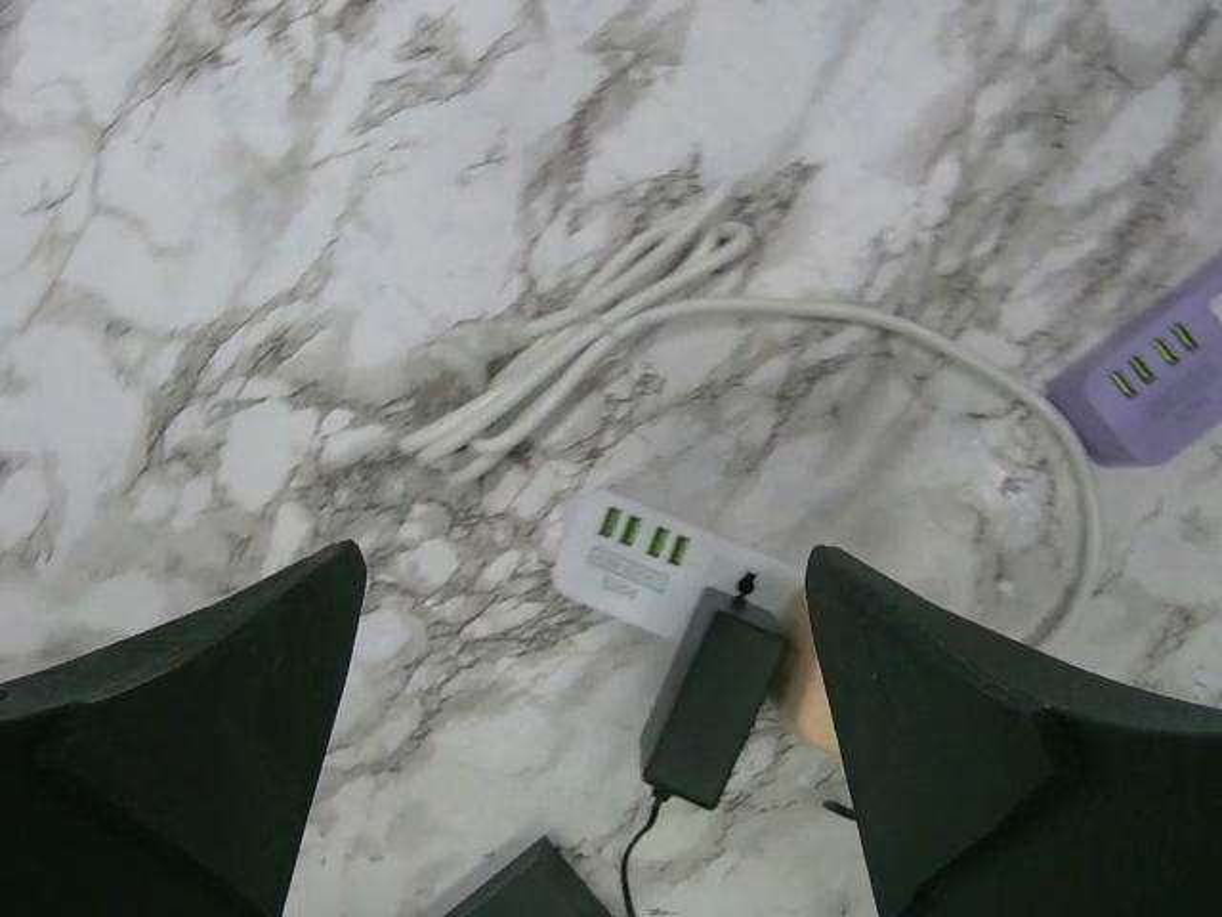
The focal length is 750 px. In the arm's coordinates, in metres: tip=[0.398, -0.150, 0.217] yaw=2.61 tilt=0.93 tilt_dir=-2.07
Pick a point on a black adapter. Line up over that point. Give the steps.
Black adapter: at (728, 660)
Where the gripper would land: (620, 534)
Gap right in the image ≈ 0.040 m
Gap up in the image ≈ -0.044 m
Image right, in the arm's axes = (cos(yaw), sin(yaw)) = (cos(2.61), sin(2.61)) = (-0.862, 0.507)
Image up, in the arm's axes = (-sin(yaw), cos(yaw)) = (-0.507, -0.862)
Move = gap right * image right + gap up * image up = 0.040 * (-0.862, 0.507) + (-0.044) * (-0.507, -0.862) = (-0.012, 0.058) m
Target = tip + move = (0.398, -0.150) + (-0.012, 0.058) = (0.386, -0.092) m
Distance to move = sqrt((-0.012)^2 + 0.058^2) = 0.059 m
Lined up before the move (within 0.02 m)? 0.059 >= 0.02, so no
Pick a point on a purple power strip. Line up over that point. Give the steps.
Purple power strip: at (1138, 400)
Where the gripper would land: (620, 534)
Gap right in the image ≈ 0.214 m
Gap up in the image ≈ 0.054 m
Image right, in the arm's axes = (cos(yaw), sin(yaw)) = (cos(2.61), sin(2.61)) = (-0.862, 0.507)
Image up, in the arm's axes = (-sin(yaw), cos(yaw)) = (-0.507, -0.862)
Move = gap right * image right + gap up * image up = 0.214 * (-0.862, 0.507) + 0.054 * (-0.507, -0.862) = (-0.212, 0.062) m
Target = tip + move = (0.398, -0.150) + (-0.212, 0.062) = (0.186, -0.088) m
Distance to move = sqrt((-0.212)^2 + 0.062^2) = 0.221 m
Lined up before the move (within 0.02 m)? 0.221 >= 0.02, so no
